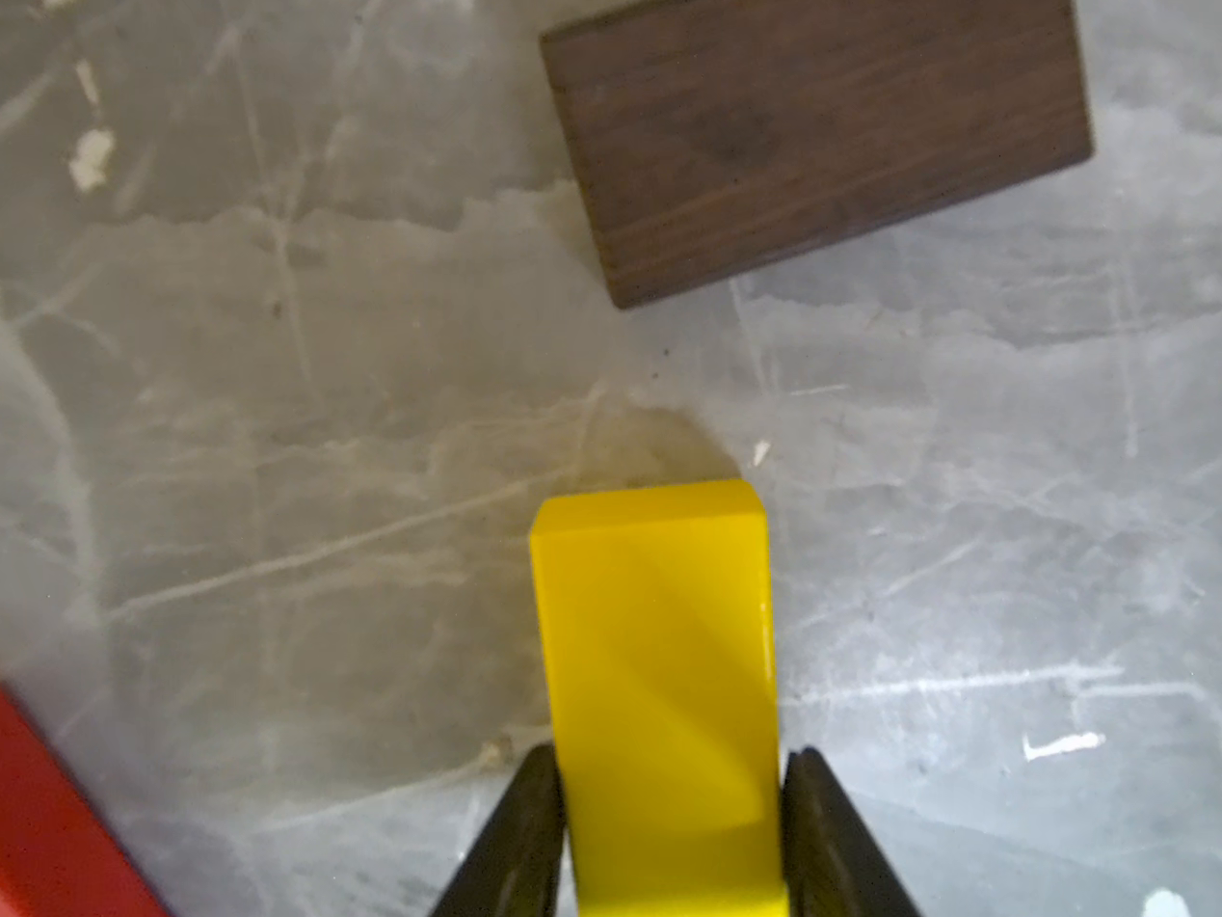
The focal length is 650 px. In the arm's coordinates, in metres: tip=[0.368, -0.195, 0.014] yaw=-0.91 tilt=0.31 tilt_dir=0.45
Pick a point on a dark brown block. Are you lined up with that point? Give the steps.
Dark brown block: pixel (815, 88)
Going straight down, the gripper lands at: (665, 782)
Error right in the image ≈ 0.018 m
Error up in the image ≈ 0.088 m
Image right, in the arm's axes = (cos(yaw), sin(yaw)) = (cos(-0.91), sin(-0.91)) = (0.614, -0.790)
Image up, in the arm's axes = (-sin(yaw), cos(yaw)) = (0.790, 0.614)
Move = error right · image right + error up · image up = 0.018 · (0.614, -0.790) + 0.088 · (0.790, 0.614) = (0.081, 0.040) m
New position = tip + move = (0.368, -0.195) + (0.081, 0.040) = (0.449, -0.155) m
Length of the move = √(0.081² + 0.040²) = 0.090 m
Lined up (within 0.02 m)? 0.090 ≥ 0.02, so no
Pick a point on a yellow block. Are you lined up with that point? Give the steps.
Yellow block: pixel (654, 659)
Going straight down, the gripper lands at: (665, 782)
Error right in the image ≈ -0.001 m
Error up in the image ≈ 0.023 m
Image right, in the arm's axes = (cos(yaw), sin(yaw)) = (cos(-0.91), sin(-0.91)) = (0.614, -0.790)
Image up, in the arm's axes = (-sin(yaw), cos(yaw)) = (0.790, 0.614)
Move = error right · image right + error up · image up = -0.001 · (0.614, -0.790) + 0.023 · (0.790, 0.614) = (0.018, 0.015) m
New position = tip + move = (0.368, -0.195) + (0.018, 0.015) = (0.386, -0.180) m
Length of the move = √(0.018² + 0.015²) = 0.023 m
Lined up (within 0.02 m)? 0.023 ≥ 0.02, so no
